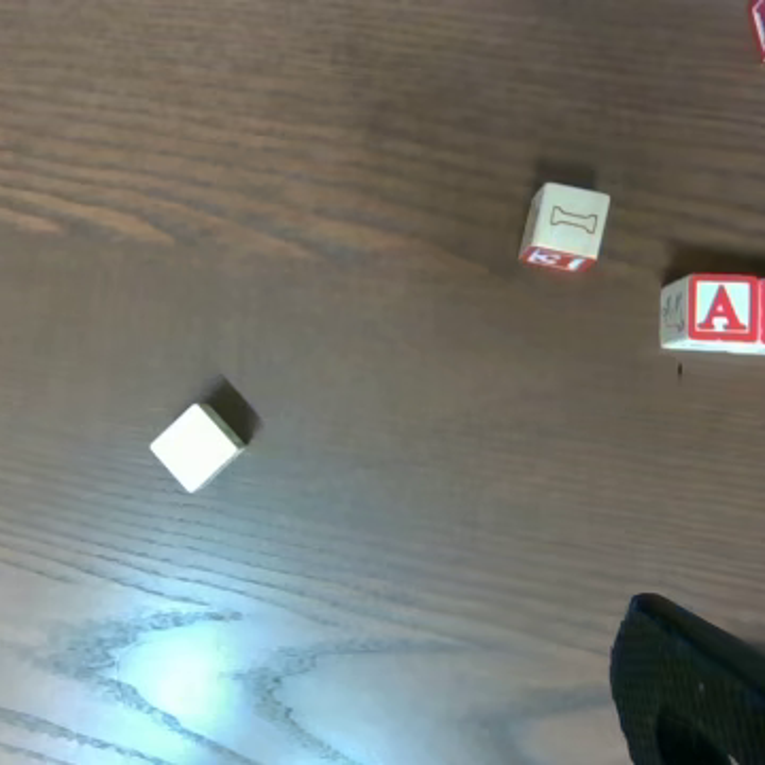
What's the actual width across the plain wood block located at (196, 445)? No need to be exact. Tell me briefly. 3 cm, roughly.
What's the depth of the plain wood block located at (196, 445) in this frame? No need to be exact. Tell me briefly. Somewhere near 32 cm.
